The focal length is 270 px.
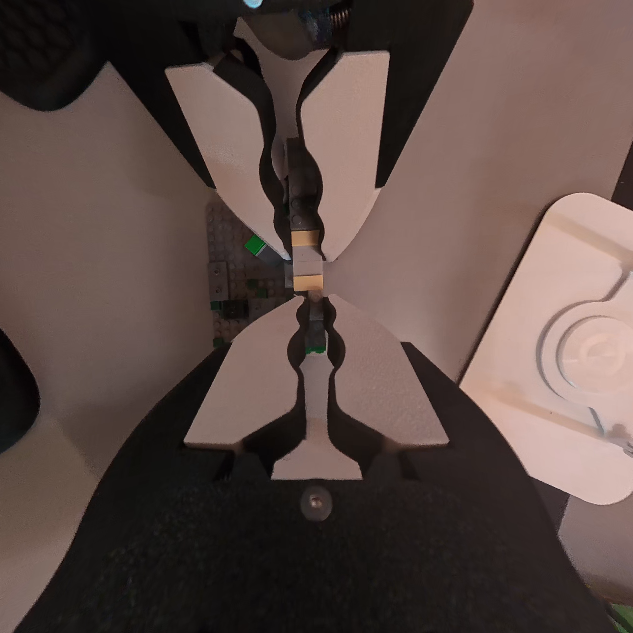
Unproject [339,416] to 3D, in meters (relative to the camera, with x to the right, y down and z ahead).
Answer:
(0.006, 0.027, 0.073)

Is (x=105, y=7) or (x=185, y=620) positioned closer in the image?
(x=185, y=620)

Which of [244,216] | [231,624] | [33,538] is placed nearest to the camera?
[231,624]

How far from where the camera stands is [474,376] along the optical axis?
0.222 m

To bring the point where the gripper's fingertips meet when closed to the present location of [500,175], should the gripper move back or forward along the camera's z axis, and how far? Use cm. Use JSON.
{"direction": "forward", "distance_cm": 7.2}

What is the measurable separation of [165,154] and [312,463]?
29.6cm

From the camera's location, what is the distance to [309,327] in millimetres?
151

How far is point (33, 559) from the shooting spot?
0.250 m

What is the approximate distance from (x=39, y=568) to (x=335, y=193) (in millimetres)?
419

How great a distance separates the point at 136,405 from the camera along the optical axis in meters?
0.239

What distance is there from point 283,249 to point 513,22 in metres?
0.270

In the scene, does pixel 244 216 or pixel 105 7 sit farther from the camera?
pixel 244 216

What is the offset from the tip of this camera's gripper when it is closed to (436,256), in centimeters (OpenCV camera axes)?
(10.0, -4.1, 7.8)

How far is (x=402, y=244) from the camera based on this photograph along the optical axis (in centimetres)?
22.3

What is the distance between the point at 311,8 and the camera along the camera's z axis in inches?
2.60

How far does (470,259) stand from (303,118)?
18.9 cm

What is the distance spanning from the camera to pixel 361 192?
0.108 metres

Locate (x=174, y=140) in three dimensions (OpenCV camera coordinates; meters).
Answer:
(-0.052, -0.065, 0.098)

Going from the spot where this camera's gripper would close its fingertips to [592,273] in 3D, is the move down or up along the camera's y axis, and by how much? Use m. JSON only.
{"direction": "up", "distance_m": 0.026}

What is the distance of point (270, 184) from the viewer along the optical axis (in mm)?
117

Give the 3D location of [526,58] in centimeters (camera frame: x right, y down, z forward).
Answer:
(16.6, -20.4, 21.0)

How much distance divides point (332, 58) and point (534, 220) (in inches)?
8.77

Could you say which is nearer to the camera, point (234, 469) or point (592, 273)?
point (234, 469)

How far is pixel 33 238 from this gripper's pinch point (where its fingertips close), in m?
0.271

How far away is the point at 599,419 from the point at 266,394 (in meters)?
0.291

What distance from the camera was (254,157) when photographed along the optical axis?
0.328ft

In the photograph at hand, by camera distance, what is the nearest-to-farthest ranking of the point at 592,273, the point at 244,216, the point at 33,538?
the point at 244,216, the point at 592,273, the point at 33,538
